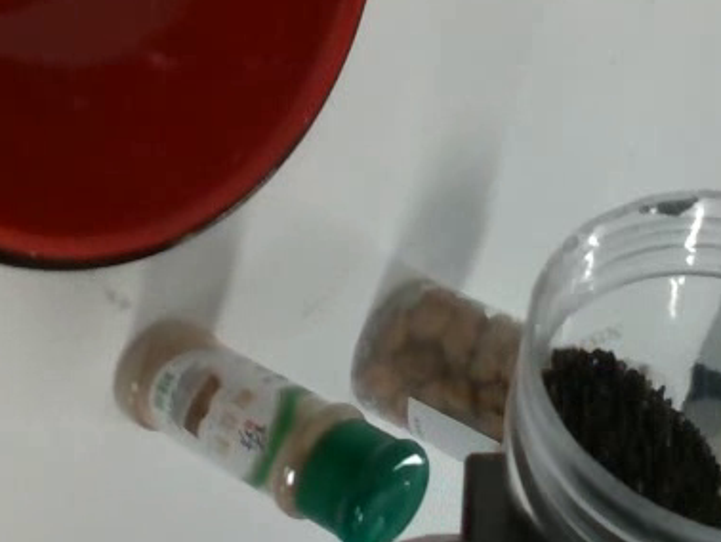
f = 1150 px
[request] For the brown-filled jar at pixel 445,359 and the green-capped jar at pixel 285,445, whose distance to the camera is larger?
1) the brown-filled jar 2) the green-capped jar
[reply] 1
[request] what length is the green-capped jar at pixel 285,445
1) 192 millimetres 2) 107 millimetres
[reply] 2
[request] need width of the green-capped jar at pixel 285,445
1) 33 millimetres 2) 72 millimetres 3) 155 millimetres 4) 15 millimetres
[reply] 1
[request] Give an estimate of the distance between the red bowl at pixel 102,86 and the brown-filled jar at pixel 445,359.
1) 896 millimetres 2) 196 millimetres 3) 419 millimetres
[reply] 2
